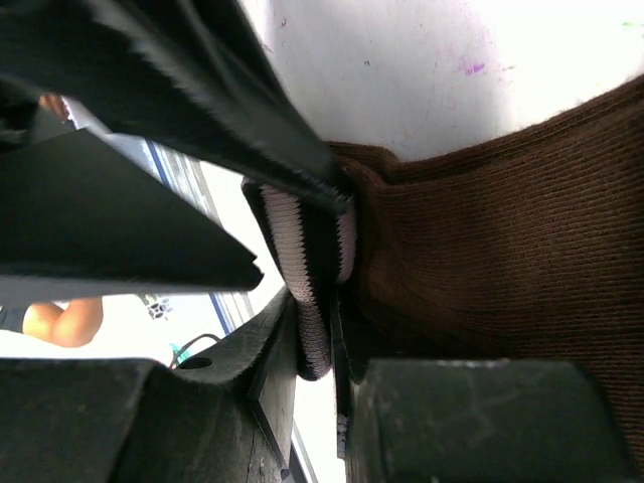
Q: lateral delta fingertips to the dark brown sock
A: right: 40 millimetres
